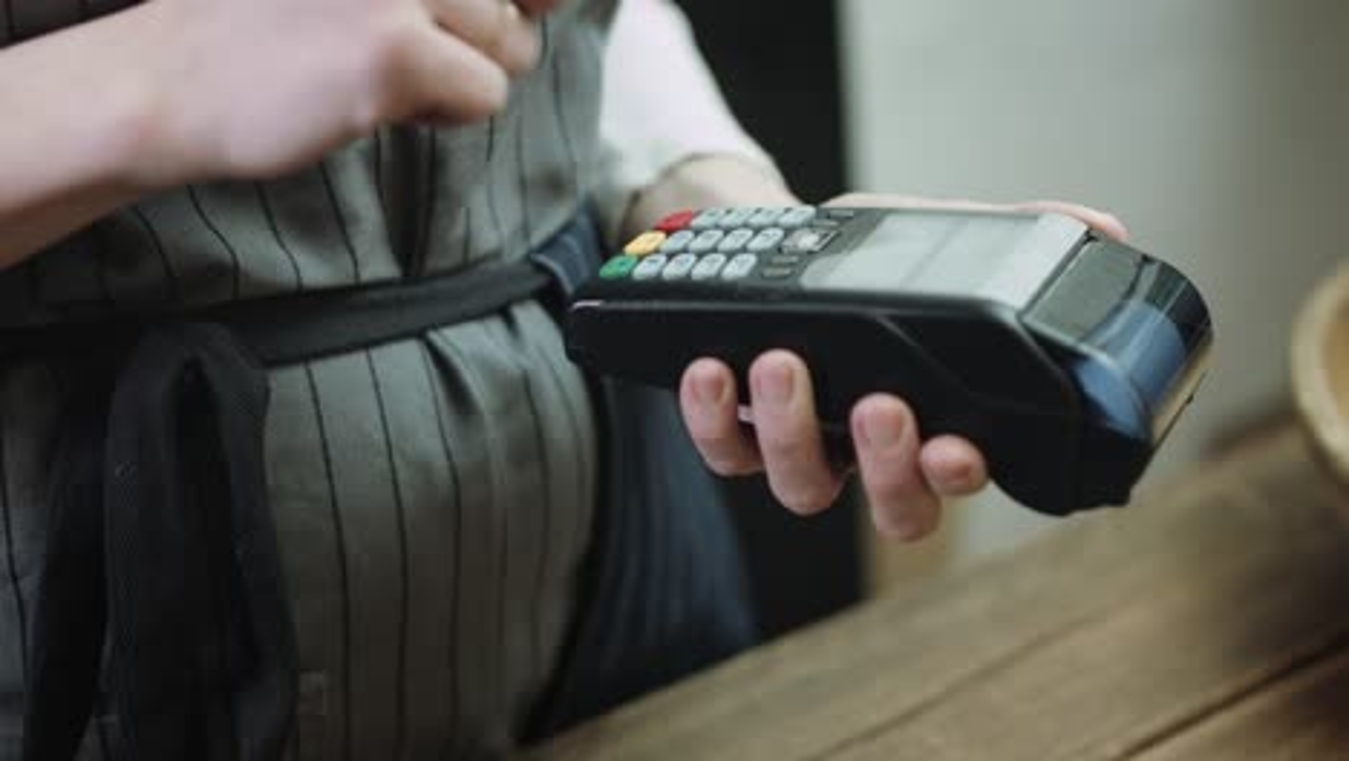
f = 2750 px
Is the spot at [453, 200] nearer to the camera than the payment terminal located at [923, 330], or the other way round? -> payment terminal located at [923, 330]
Is the card reader keypad located at [727, 246] nearer to the camera than the spot at [624, 64], or the other way round? -> card reader keypad located at [727, 246]
Is the spot at [1232, 641] nearer to the camera than the spot at [177, 56], or the other way round? -> spot at [177, 56]
Measure how far the payment terminal located at [923, 330] and the card reader keypad located at [727, 246] are from each other. Answer in centimeters. -> 9
